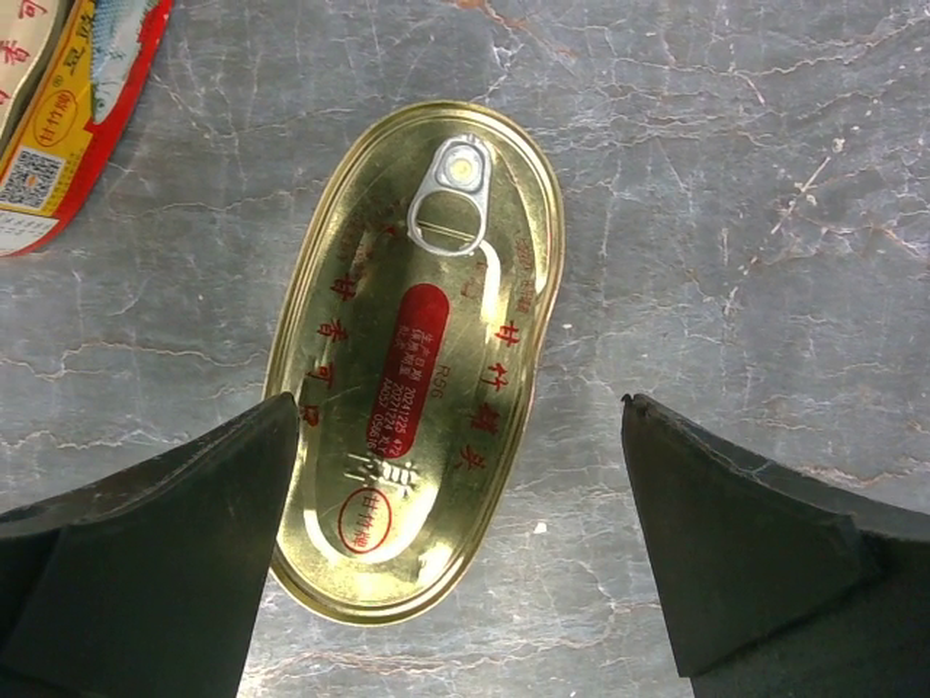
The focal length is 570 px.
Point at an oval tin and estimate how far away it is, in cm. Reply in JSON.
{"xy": [404, 349], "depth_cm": 15.9}
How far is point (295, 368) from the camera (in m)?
0.158
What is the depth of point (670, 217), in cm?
19.5
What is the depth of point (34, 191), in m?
0.166
